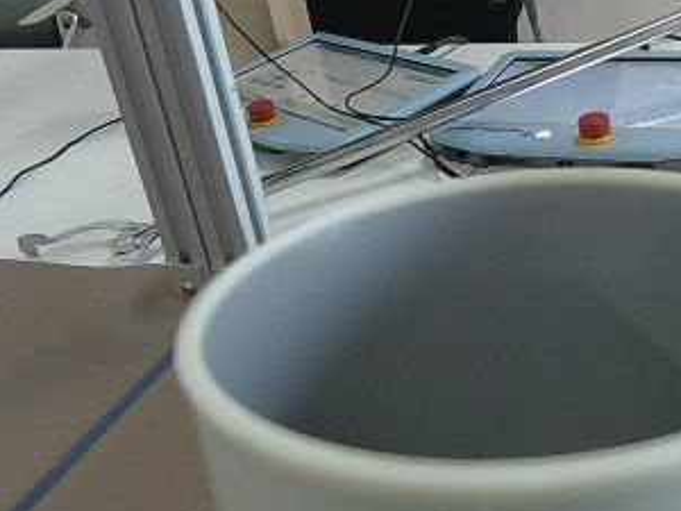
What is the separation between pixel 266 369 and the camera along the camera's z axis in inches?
5.37

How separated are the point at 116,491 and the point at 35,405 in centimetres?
10.5

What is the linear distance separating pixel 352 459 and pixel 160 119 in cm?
50.8

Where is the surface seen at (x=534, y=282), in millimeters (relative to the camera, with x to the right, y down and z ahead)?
(28, 4, 148)

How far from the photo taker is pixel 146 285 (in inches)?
27.48

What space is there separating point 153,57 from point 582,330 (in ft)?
1.49

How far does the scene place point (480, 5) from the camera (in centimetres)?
155.3

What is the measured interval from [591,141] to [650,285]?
2.587 feet

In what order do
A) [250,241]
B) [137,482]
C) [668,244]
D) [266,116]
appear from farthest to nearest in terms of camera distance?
[266,116] → [250,241] → [137,482] → [668,244]

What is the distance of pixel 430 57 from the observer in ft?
3.81

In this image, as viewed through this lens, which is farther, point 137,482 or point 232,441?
point 137,482

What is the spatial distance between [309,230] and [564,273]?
0.04 m

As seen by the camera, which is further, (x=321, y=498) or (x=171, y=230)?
(x=171, y=230)

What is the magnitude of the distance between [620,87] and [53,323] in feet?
1.92

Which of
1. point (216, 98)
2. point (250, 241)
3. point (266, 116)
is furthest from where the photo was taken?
point (266, 116)

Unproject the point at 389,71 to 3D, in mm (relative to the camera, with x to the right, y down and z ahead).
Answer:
(54, -203, 1156)

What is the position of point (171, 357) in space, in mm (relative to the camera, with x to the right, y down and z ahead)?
(-95, 58, 615)

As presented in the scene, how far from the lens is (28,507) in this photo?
0.53 m

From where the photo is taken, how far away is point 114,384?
60.3 centimetres

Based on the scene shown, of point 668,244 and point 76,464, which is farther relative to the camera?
point 76,464

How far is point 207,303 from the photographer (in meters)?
0.13

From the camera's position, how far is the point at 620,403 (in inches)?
5.87

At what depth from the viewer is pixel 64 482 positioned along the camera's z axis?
538mm
